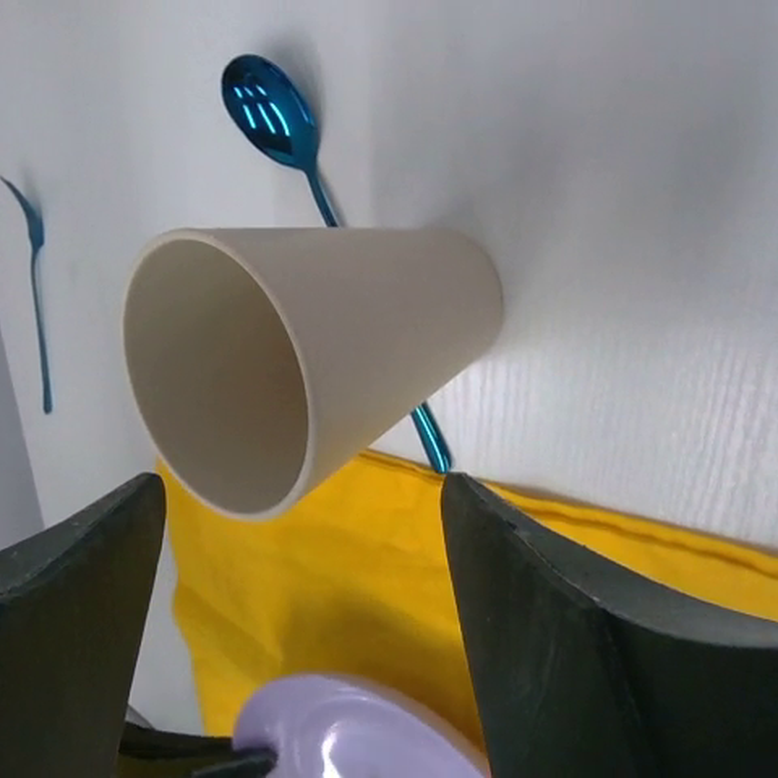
Input: Is the beige cup @ (222, 349)'s width under 10 centimeters?
Output: Yes.
Input: Straight-line distance, the beige cup @ (222, 349) to the lilac plate @ (329, 725)? Use a full sentence.
Output: The real-world distance between the beige cup @ (222, 349) and the lilac plate @ (329, 725) is approximately 29.2 centimeters.
Input: Give me the longest visible dimension of the beige cup @ (222, 349). Use a full sentence.
Output: A ruler laid along the beige cup @ (222, 349) would read about 11.3 centimeters.
Input: Estimate the camera's range to the blue spoon @ (265, 104). Use a full sentence.
Output: The depth of the blue spoon @ (265, 104) is 27.0 centimeters.
